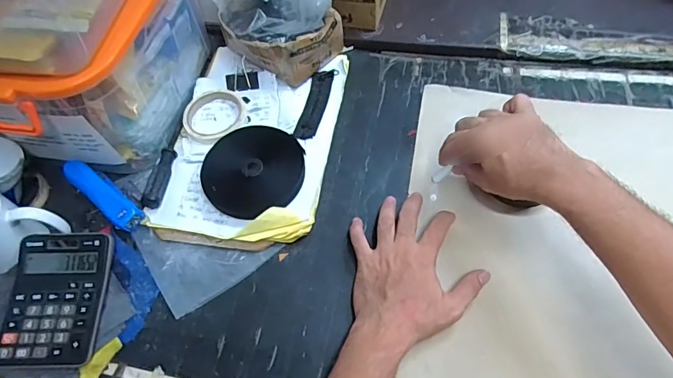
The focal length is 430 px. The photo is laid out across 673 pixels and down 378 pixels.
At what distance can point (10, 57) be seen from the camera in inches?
16.60

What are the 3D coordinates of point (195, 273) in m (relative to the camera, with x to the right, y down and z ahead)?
(-0.170, 0.102, 0.516)

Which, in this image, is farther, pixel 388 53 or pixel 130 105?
pixel 388 53

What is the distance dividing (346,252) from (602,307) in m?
0.280

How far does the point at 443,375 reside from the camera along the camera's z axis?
0.440 m

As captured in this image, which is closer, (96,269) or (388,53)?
(96,269)

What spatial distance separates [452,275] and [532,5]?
0.507 metres

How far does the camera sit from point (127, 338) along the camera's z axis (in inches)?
18.89

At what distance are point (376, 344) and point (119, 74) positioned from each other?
0.410 m

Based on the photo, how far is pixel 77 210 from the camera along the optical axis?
569mm

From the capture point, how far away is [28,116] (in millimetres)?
447

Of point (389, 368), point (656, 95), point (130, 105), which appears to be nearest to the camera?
point (389, 368)

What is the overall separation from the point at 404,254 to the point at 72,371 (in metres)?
0.379

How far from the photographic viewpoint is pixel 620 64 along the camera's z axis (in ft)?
2.069

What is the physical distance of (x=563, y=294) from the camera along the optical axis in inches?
18.32

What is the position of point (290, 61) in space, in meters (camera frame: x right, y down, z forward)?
(-0.066, -0.183, 0.613)

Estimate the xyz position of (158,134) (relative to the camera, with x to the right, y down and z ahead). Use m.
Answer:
(-0.245, -0.075, 0.588)

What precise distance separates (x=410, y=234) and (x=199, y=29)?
45.9 centimetres

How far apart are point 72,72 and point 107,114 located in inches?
3.25

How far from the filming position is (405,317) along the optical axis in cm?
42.3

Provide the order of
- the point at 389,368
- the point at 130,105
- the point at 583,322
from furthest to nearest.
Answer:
the point at 130,105, the point at 583,322, the point at 389,368

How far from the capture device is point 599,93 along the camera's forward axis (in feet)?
2.029

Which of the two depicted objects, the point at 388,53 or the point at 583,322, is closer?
the point at 583,322
